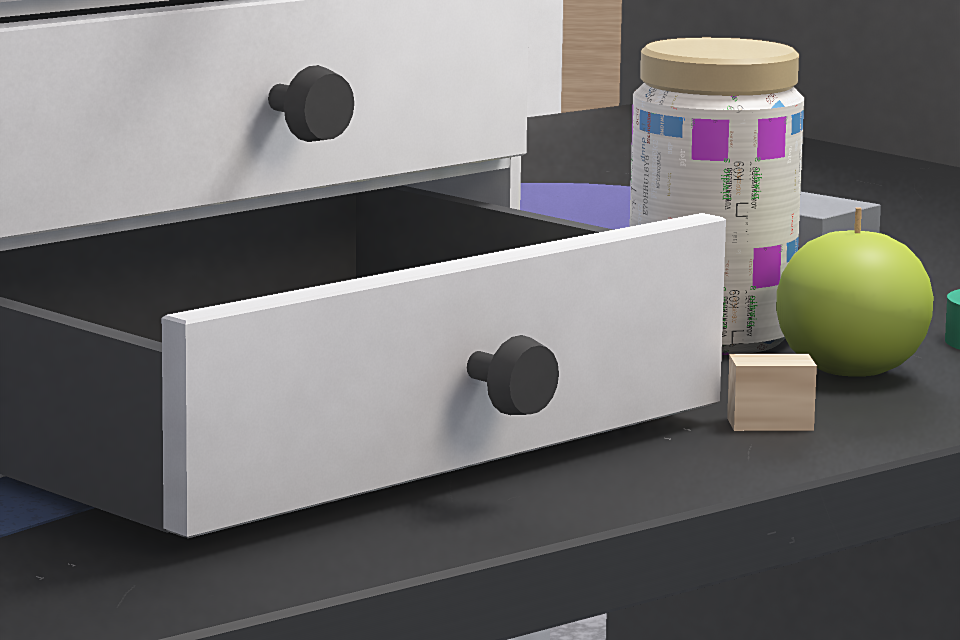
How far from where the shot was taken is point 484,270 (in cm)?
105.9

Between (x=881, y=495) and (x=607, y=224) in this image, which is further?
(x=607, y=224)

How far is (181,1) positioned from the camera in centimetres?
132.8

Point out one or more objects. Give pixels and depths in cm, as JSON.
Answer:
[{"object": "block", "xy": [771, 392], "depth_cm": 115.0}]

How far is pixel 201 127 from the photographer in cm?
109.6

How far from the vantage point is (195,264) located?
48.10 inches

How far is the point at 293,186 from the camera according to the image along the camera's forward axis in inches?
44.56

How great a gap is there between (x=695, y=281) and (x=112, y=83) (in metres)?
0.230

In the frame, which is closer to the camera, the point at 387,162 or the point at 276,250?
the point at 387,162

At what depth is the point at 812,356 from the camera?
122.2cm

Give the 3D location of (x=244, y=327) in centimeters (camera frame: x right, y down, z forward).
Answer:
(-7.6, 0.2, 98.6)

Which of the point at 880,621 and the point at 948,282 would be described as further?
the point at 880,621

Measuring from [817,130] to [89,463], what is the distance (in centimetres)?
84.1

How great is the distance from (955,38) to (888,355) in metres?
0.514

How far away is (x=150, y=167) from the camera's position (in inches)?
42.63

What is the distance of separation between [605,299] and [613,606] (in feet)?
0.416

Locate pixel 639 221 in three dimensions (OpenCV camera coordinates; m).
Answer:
(0.066, -0.041, 1.267)

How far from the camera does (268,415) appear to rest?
1000 millimetres
